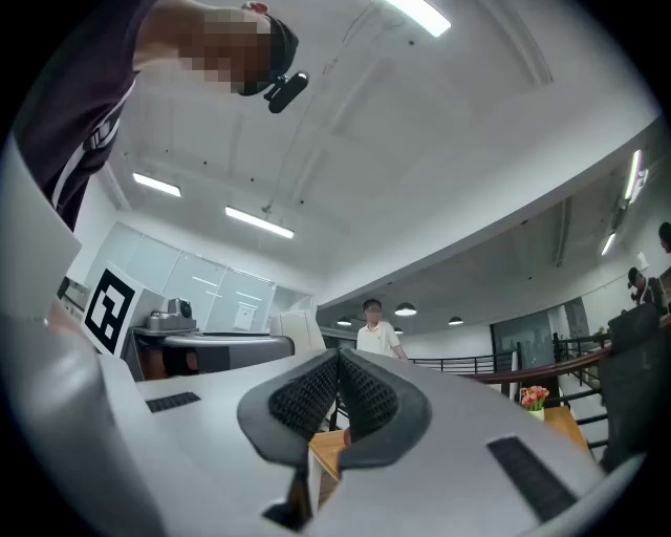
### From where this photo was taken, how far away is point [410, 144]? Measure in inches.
82.8 inches.

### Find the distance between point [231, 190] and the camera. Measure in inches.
126.0 inches.

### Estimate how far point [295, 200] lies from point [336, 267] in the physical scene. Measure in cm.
195.9 centimetres.

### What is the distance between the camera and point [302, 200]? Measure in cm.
344.9 centimetres.

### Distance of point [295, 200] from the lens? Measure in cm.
343.4 centimetres.

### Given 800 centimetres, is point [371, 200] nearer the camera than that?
Yes.

